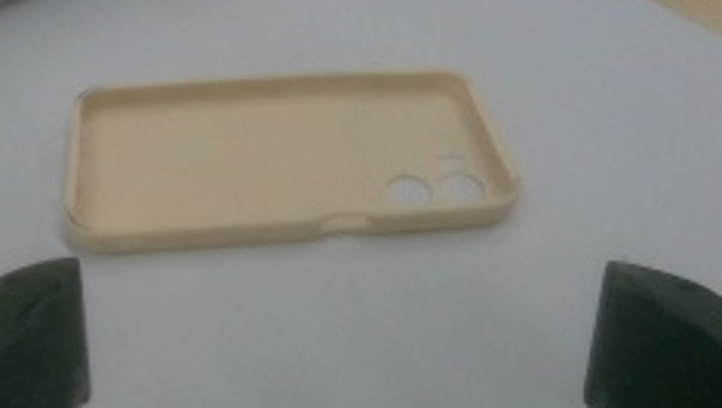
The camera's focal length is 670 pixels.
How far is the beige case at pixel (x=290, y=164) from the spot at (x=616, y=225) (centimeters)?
Approximately 12.7 cm.
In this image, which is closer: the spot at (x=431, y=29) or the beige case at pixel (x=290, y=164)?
The beige case at pixel (x=290, y=164).
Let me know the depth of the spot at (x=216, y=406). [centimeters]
Approximately 19.5 cm.
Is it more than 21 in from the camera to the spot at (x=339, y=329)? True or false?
False.
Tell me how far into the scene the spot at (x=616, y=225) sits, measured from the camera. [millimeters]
Approximately 267 mm.
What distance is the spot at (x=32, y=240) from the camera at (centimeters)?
Approximately 22.4 cm.
